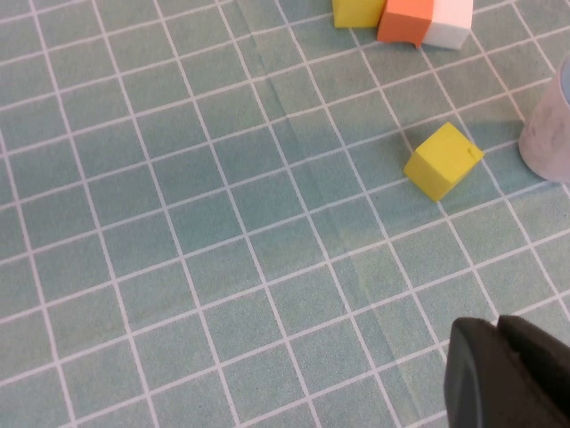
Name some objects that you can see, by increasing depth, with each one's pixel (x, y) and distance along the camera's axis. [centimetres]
- yellow cube: [438, 164]; 37.4 cm
- white cup: [544, 140]; 38.0 cm
- orange cube: [401, 20]; 42.5 cm
- white cube: [450, 27]; 42.8 cm

